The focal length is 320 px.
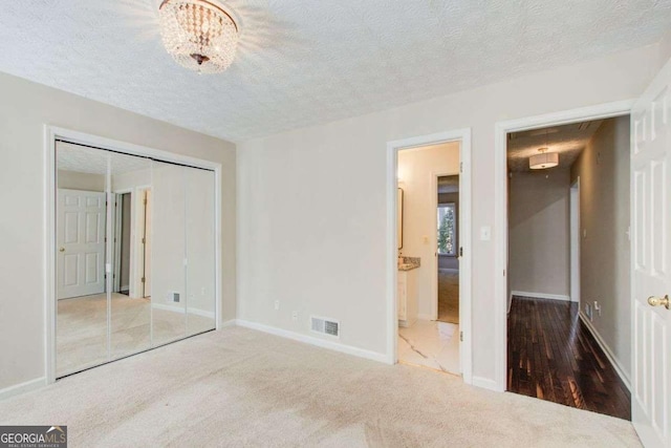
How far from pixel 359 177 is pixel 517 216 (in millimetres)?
4740

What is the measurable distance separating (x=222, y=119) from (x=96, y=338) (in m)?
2.48

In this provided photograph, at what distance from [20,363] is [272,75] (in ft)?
9.76

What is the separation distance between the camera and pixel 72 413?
7.32ft

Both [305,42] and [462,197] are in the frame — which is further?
[462,197]

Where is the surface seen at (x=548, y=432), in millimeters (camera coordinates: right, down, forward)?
(1351, 1321, 2025)

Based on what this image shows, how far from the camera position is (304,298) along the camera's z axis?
12.2 feet

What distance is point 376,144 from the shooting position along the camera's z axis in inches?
127

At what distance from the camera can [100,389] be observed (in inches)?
101

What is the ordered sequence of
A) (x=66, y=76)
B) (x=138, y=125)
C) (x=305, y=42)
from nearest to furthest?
1. (x=305, y=42)
2. (x=66, y=76)
3. (x=138, y=125)

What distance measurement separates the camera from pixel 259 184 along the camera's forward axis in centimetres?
413

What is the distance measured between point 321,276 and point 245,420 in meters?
1.67

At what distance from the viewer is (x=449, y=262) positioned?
1073cm

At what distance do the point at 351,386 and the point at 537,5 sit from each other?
281 centimetres

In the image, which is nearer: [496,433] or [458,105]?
[496,433]

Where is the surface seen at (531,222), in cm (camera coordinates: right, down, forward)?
(391, -2, 640)

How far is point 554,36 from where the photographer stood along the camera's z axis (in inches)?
76.9

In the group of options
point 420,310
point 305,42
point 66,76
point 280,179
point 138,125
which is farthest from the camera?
point 420,310

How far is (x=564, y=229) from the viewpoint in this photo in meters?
6.08

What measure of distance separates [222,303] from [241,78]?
2.83 metres

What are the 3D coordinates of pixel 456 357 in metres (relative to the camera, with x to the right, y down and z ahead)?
(1.23, 1.35, 3.24)

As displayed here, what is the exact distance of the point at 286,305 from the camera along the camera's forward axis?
386cm

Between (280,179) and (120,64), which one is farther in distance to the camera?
(280,179)
